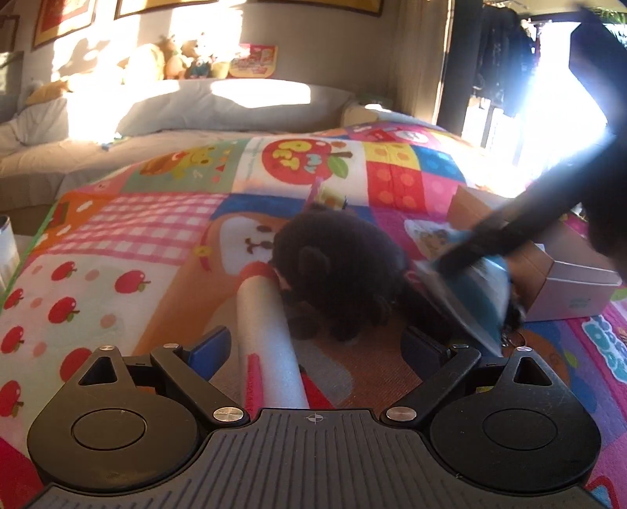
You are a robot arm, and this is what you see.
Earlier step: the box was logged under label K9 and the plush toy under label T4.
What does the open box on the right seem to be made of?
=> Cardboard, by the look of it.
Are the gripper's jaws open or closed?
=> The gripper is open, with a wide gap between its two jaws.
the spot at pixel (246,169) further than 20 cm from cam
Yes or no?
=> yes
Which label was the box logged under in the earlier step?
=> The box was logged under label K9.
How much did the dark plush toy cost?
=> Can't tell from the photo.
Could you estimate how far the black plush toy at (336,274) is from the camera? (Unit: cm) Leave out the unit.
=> 17.2
